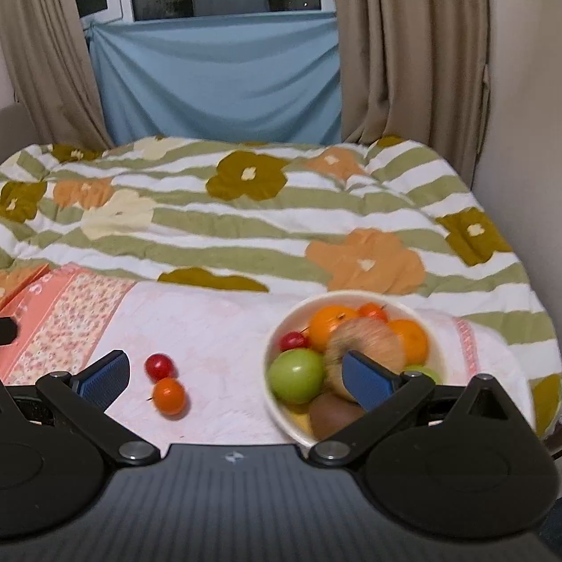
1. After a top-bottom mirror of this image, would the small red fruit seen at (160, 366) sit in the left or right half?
left
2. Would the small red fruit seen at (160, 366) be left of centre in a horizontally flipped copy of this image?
no
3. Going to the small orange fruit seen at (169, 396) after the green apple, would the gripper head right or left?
left
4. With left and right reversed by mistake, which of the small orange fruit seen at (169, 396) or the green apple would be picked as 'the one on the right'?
the small orange fruit
